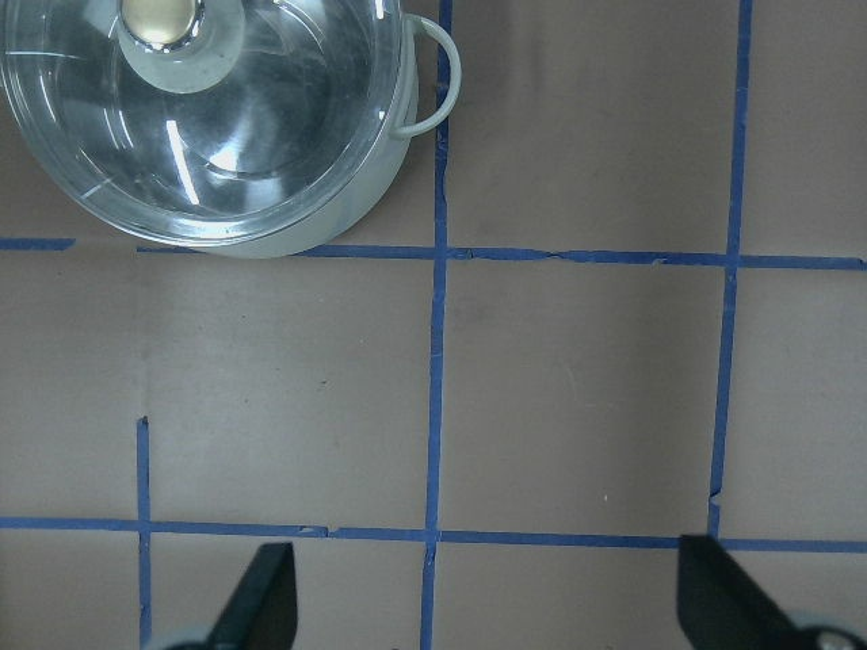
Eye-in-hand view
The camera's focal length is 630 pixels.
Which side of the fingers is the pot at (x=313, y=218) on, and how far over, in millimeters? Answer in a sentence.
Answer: The arm's lateral step to align the jaws with the pot at (x=313, y=218) is 90 millimeters to the left.
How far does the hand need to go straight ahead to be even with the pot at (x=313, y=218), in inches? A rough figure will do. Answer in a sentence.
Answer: Along the gripper's pointing direction, the pot at (x=313, y=218) lies ahead of the fingertips by 10 inches.
